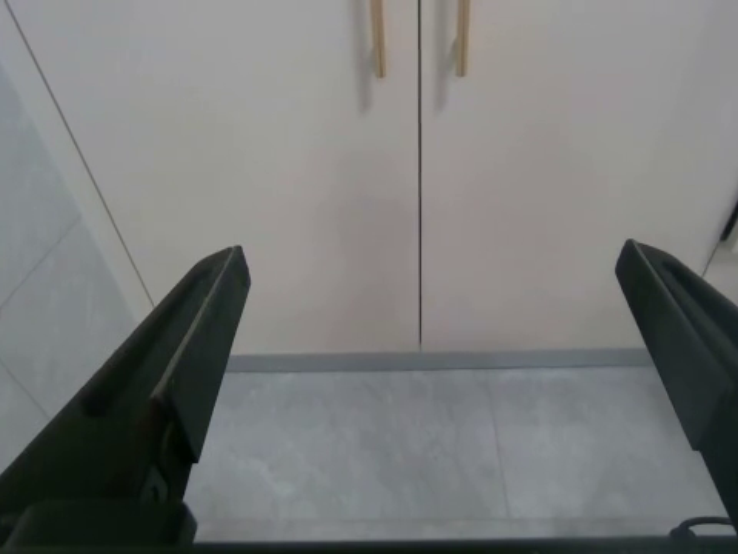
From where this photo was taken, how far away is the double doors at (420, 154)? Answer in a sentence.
It's 0.593 m away.
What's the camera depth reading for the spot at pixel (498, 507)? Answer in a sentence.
The camera is 0.746 m from the spot at pixel (498, 507).
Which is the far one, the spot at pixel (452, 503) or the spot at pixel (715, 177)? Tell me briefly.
Probably the spot at pixel (452, 503).
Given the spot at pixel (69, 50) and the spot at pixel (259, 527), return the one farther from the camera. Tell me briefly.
the spot at pixel (259, 527)
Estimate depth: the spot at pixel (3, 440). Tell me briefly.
Depth: 0.544 m.
